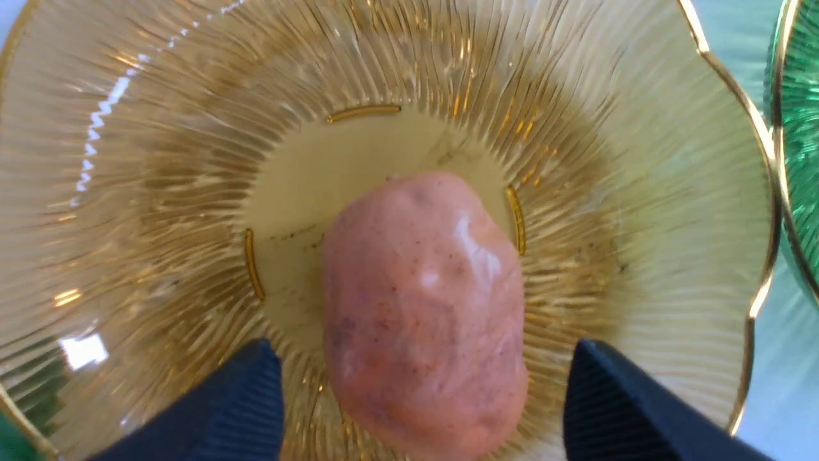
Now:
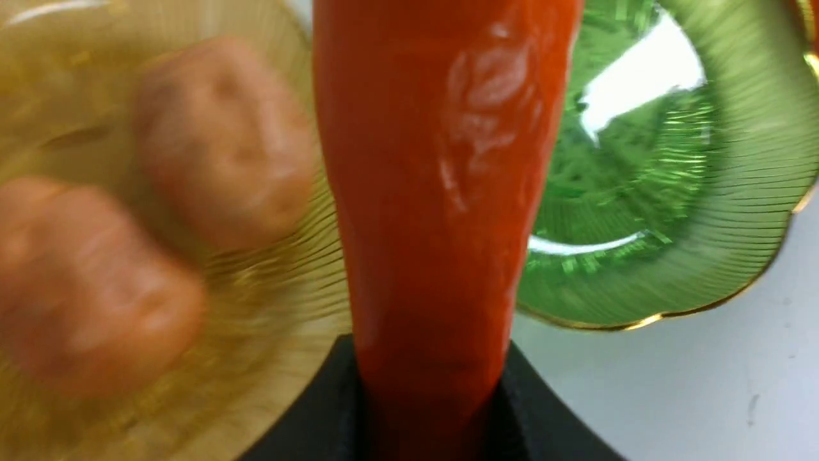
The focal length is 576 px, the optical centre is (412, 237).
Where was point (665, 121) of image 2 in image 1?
out of view
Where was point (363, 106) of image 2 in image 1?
moved
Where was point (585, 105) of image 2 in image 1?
out of view
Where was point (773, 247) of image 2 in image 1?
out of view
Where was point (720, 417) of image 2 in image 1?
out of view
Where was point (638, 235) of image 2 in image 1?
out of view
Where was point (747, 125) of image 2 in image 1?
out of view
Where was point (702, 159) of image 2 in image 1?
out of view
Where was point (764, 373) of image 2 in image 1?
out of view
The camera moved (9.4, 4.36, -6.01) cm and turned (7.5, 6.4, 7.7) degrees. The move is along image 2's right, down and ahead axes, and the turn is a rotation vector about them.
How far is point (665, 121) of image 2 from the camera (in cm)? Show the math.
Match in image 1: out of view, so can't triangulate
Estimated depth ≈ 34.0 cm
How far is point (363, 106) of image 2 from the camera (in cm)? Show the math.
Match in image 1: it moved, so can't triangulate
Estimated depth ≈ 7.0 cm
